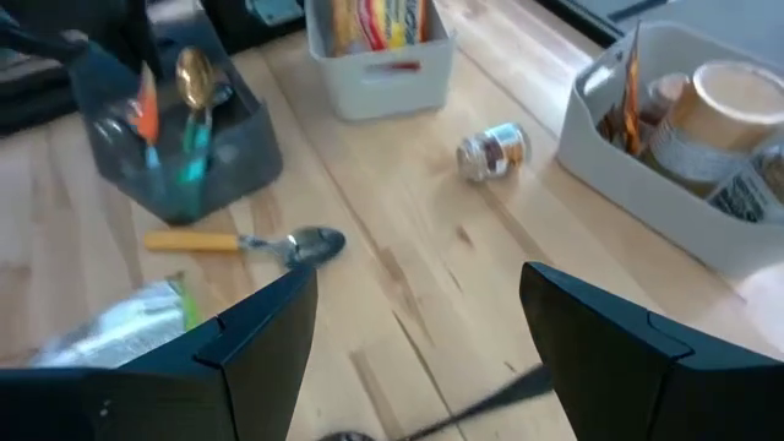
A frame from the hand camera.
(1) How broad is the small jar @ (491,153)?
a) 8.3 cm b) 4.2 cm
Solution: b)
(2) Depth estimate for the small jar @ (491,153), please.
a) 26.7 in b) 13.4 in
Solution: b)
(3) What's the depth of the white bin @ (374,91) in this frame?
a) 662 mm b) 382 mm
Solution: b)
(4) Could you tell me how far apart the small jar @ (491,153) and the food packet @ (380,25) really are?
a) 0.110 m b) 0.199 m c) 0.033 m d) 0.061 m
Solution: b)
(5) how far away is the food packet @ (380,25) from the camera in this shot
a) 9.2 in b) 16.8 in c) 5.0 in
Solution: b)
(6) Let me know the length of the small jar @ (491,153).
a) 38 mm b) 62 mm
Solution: b)
